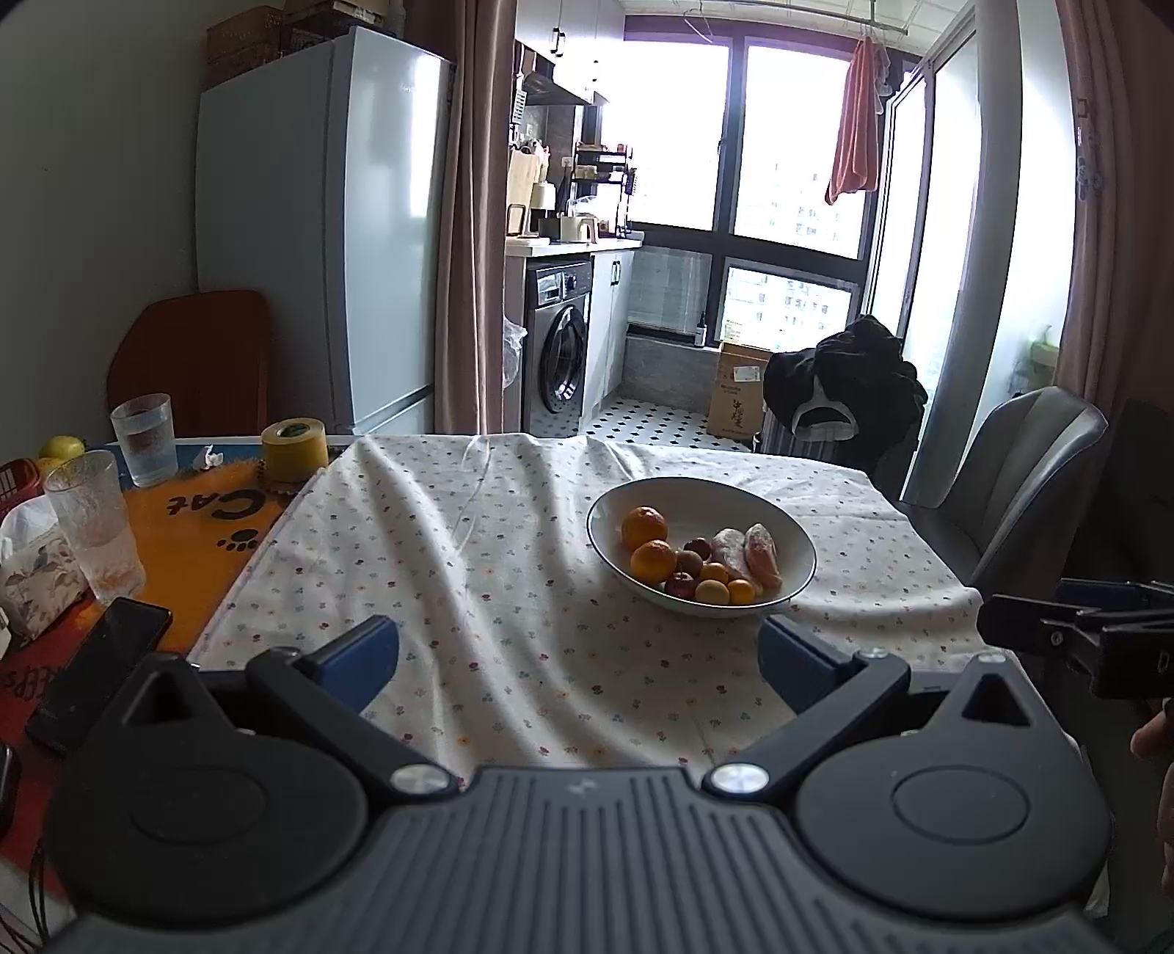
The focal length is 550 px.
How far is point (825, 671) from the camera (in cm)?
9.9
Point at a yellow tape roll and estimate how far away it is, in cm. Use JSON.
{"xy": [295, 445], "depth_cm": 56.0}
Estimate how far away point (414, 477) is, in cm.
60.0
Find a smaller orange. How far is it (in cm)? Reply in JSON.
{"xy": [743, 594], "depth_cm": 42.4}
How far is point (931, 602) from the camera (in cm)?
44.6
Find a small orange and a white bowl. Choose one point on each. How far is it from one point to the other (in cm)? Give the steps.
Small orange: pixel (654, 561), depth ≈ 43.8 cm
White bowl: pixel (698, 508), depth ≈ 54.4 cm
Difference across the image ≈ 7.2 cm
Depth difference = 54.4 - 43.8 = 10.6 cm
Total distance = √(difference across the image² + depth difference²) = √(7.2² + 10.6²) = 12.8 cm
